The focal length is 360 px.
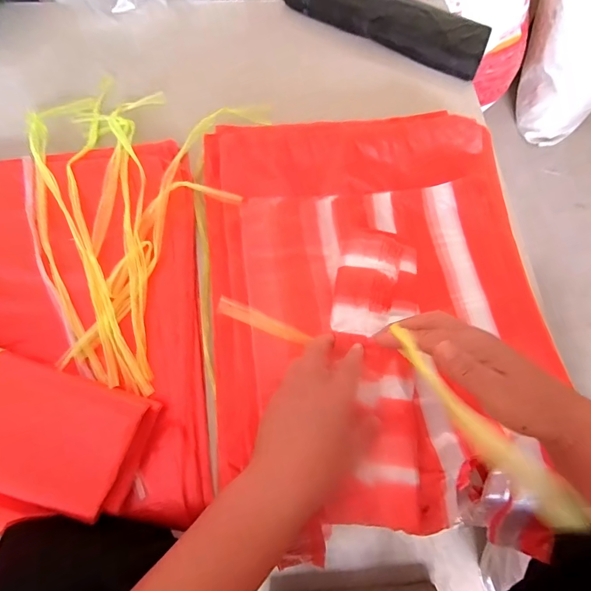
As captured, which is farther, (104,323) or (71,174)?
(71,174)

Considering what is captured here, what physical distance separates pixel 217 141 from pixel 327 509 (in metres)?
0.426

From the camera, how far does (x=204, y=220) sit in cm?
48.6

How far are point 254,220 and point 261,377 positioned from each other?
190mm

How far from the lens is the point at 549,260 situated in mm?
933

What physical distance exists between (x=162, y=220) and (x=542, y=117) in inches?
45.66

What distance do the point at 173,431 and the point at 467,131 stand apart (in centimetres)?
52.7

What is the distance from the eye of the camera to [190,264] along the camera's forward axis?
1.523 feet

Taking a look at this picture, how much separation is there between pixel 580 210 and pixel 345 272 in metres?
0.934

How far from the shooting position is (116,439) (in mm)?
364

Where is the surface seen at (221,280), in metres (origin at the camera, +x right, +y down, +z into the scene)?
(-0.089, -0.019, 0.441)

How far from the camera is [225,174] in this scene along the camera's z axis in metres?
0.462

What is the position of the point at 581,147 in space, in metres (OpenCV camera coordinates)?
(0.894, -0.461, 1.138)

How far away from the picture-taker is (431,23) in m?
0.554

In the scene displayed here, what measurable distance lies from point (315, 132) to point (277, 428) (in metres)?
0.370

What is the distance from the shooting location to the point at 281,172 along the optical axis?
18.65 inches

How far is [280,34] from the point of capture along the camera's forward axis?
65.9cm

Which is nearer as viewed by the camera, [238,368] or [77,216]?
[238,368]

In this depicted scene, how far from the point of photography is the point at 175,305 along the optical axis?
0.442 metres

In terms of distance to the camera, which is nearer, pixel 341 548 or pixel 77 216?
pixel 77 216

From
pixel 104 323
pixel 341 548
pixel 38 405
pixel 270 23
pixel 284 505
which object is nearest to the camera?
pixel 284 505

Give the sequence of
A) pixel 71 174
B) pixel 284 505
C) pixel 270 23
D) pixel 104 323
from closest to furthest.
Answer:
1. pixel 284 505
2. pixel 104 323
3. pixel 71 174
4. pixel 270 23

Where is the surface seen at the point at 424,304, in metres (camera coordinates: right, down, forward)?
(0.148, 0.010, 0.421)
